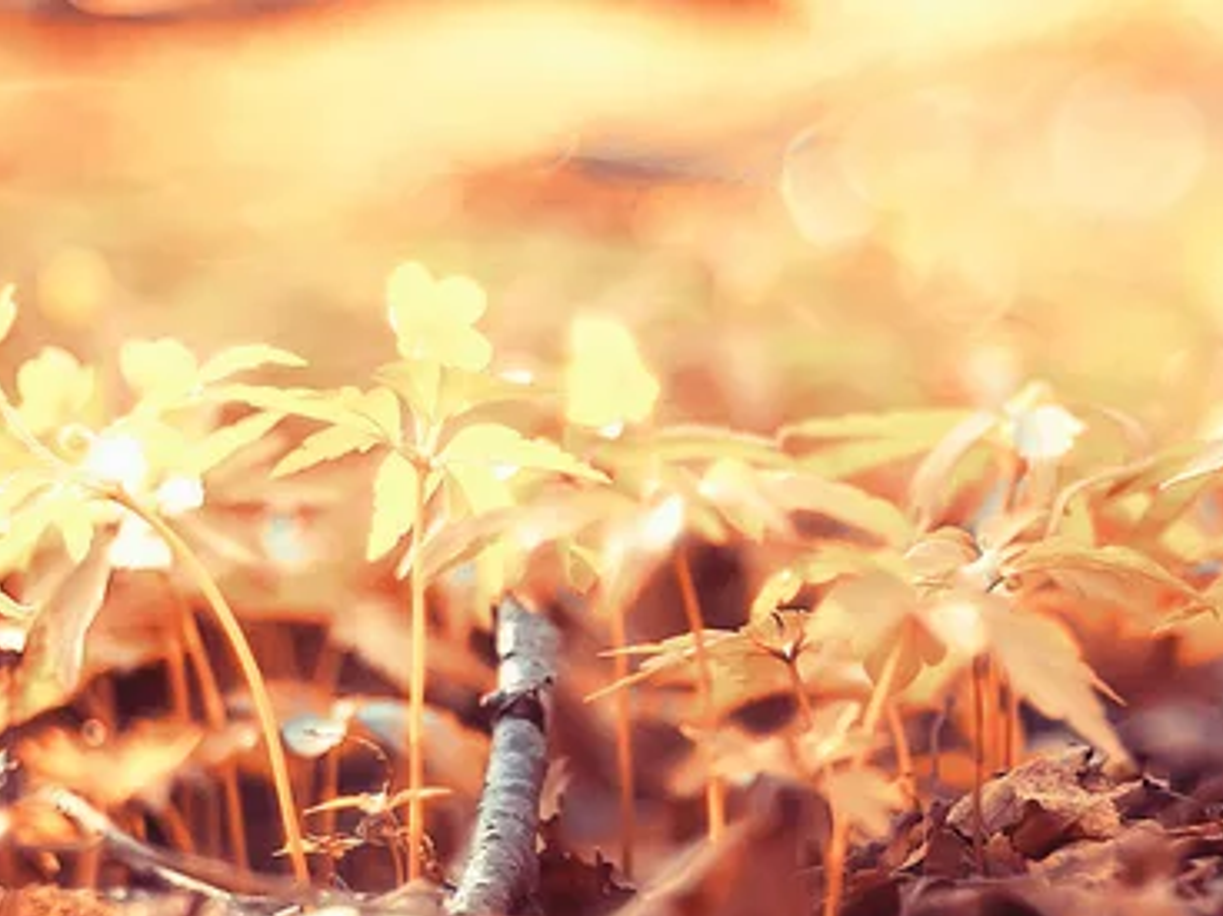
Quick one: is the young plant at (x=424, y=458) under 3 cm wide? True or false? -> False
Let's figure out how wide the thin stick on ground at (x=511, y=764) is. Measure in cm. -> 1.1
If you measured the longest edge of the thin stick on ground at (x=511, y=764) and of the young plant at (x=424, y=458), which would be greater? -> young plant
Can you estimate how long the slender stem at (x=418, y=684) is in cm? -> 8.4
